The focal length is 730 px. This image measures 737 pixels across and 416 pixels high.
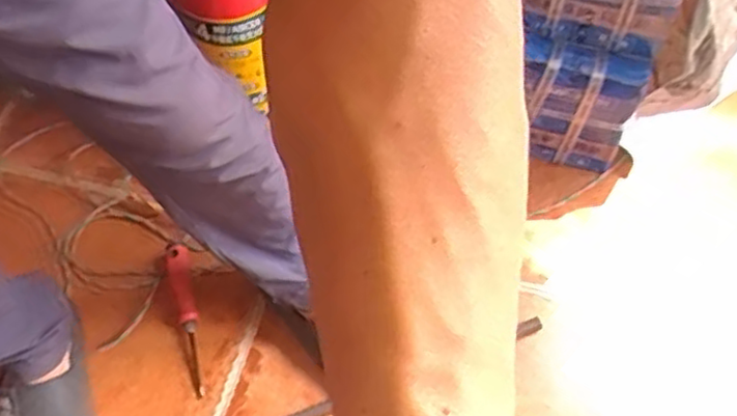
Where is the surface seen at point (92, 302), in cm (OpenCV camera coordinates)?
(-36.8, 12.6, 97.2)

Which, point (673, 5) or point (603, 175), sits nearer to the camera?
point (673, 5)

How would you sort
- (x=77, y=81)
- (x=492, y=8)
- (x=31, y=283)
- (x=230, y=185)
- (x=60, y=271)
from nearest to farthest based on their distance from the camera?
(x=492, y=8) → (x=77, y=81) → (x=230, y=185) → (x=31, y=283) → (x=60, y=271)

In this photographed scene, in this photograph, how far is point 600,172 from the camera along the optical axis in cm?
102.0

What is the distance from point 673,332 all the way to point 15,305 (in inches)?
33.69

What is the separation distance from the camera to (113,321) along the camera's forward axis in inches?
37.99

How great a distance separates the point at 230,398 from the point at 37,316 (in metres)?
0.246

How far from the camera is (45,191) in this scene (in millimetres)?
1051

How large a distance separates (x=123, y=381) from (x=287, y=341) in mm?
215

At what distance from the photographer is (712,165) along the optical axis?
1013mm

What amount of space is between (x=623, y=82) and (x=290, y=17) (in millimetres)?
751

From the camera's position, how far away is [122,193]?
1041 millimetres

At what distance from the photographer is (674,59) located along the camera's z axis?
41.91 inches

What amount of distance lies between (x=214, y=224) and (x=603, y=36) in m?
0.511

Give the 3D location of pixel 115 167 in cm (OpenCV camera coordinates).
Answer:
(-37.6, -6.0, 108.3)

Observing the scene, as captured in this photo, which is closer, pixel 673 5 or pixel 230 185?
pixel 230 185

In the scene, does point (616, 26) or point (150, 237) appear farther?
point (150, 237)

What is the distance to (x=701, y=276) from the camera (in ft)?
3.415

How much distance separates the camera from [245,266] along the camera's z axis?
819mm

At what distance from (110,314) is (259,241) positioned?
294 mm

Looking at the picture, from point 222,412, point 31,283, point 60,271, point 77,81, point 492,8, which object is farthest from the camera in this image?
point 60,271

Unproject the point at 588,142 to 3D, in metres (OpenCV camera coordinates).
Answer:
(0.299, -0.089, 0.991)

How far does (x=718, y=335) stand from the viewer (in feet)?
3.294
